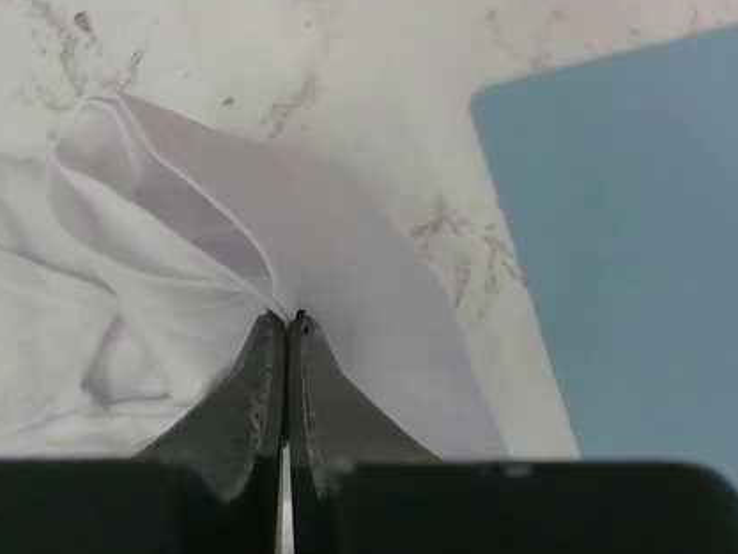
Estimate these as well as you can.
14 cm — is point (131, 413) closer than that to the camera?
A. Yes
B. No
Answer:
B. No
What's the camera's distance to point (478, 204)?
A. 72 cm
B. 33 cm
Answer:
B. 33 cm
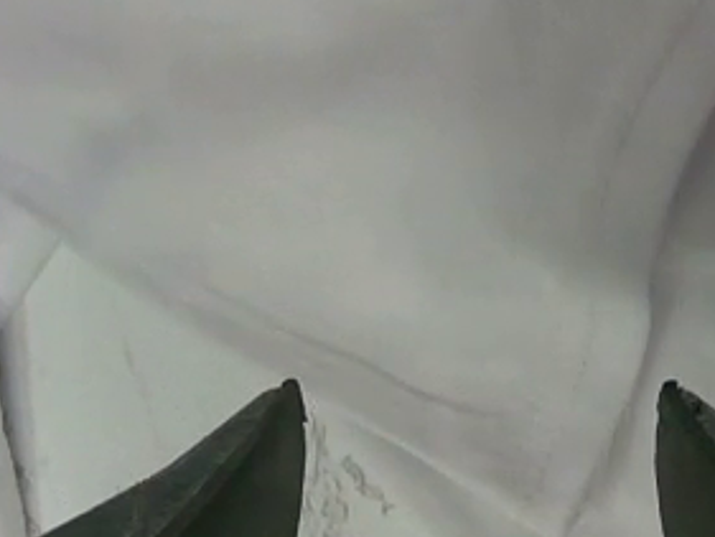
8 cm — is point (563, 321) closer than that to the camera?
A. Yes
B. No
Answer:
B. No
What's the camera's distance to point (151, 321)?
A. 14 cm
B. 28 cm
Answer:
B. 28 cm
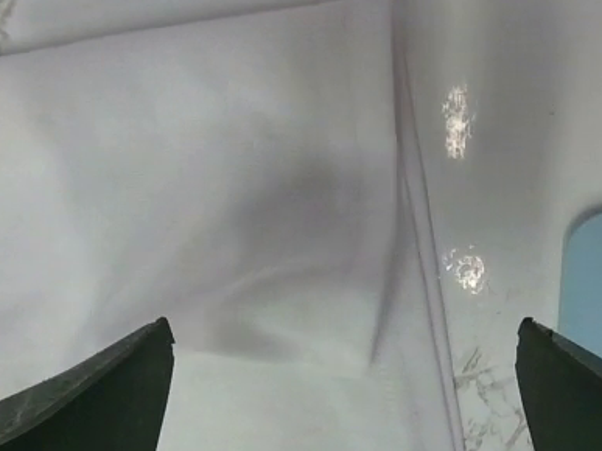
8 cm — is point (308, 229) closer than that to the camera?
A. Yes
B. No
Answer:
B. No
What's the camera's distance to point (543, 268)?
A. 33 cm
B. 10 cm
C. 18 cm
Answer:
C. 18 cm
